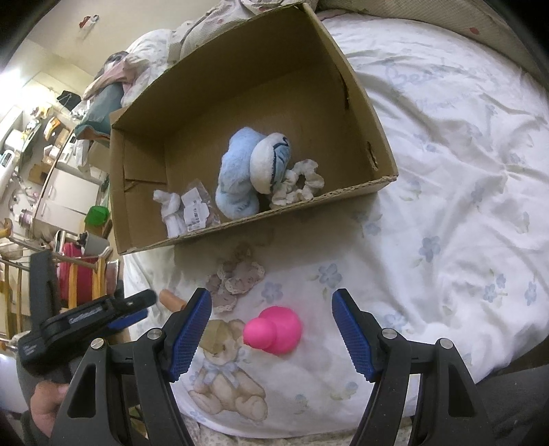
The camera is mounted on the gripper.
(1) Quick sanity check: the point at (188,92) more than 10 centimetres out from the camera? True or false?
Solution: true
(2) Quick sanity check: the point at (159,115) more than 10 centimetres out from the camera? True or false?
Solution: true
(3) Quick sanity check: the point at (164,80) more than 8 centimetres out from the camera? True or false?
Solution: true
(4) Quick sanity check: the point at (257,384) more than 10 centimetres out from the camera? True or false?
Solution: true
(5) Quick sanity check: the point at (149,343) more than 12 centimetres out from the camera? True or false?
Solution: false
(6) Quick sanity check: the point at (177,344) more than 10 centimetres out from the camera? True or false?
Solution: false
(7) What depth would a depth sensor at the camera report for the point at (284,357)?
Solution: 18.0 centimetres
(8) Give me the direct distance from the point at (177,344) to the point at (159,115).
Solution: 28.6 centimetres
